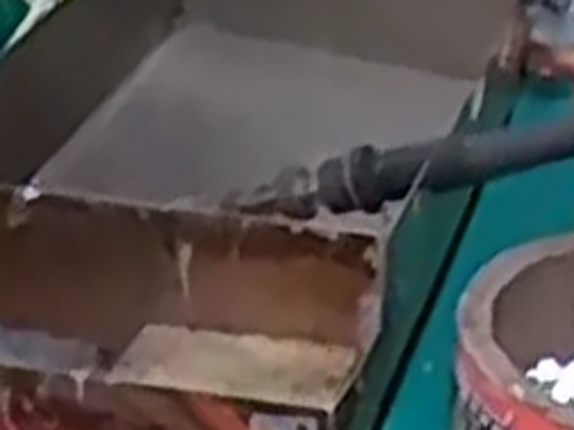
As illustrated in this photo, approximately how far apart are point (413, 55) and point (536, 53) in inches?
2.77

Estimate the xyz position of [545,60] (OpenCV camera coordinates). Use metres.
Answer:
(0.119, -0.071, 0.745)

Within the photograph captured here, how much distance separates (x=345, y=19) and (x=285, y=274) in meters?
0.251

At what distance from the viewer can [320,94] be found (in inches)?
27.44

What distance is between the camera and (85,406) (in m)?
0.454

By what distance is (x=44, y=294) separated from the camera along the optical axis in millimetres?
498

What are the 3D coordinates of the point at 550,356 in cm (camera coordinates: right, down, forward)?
(8.2, 4.4, 50.8)

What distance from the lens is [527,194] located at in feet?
2.098

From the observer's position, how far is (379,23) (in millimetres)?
711

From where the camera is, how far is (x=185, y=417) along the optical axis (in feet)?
1.477

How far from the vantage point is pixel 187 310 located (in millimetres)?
489

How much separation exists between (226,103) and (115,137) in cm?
5.2

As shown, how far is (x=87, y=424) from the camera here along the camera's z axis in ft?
1.504

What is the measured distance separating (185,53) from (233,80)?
0.097 feet

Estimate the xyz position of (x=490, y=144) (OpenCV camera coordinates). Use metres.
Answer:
(0.063, -0.022, 0.501)

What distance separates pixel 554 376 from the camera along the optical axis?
507mm
